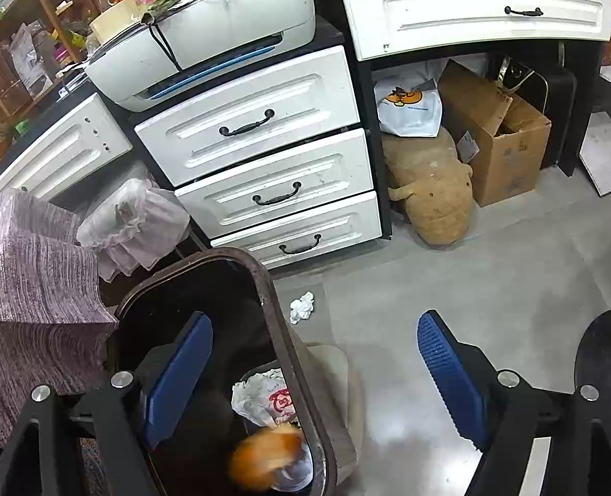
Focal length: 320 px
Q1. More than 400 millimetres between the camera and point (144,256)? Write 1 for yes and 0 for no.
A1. 1

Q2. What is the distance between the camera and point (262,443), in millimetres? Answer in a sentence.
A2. The distance from the camera to point (262,443) is 403 millimetres.

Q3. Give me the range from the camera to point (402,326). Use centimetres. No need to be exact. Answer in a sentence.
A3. From the lens, point (402,326) is about 76 centimetres away.

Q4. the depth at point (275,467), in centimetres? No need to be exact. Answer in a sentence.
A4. Point (275,467) lies at roughly 38 centimetres from the camera.

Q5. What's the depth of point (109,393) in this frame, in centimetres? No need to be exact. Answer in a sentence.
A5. Relative to the camera, point (109,393) sits at a depth of 7 centimetres.

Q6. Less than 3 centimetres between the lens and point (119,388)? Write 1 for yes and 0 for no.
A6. 0

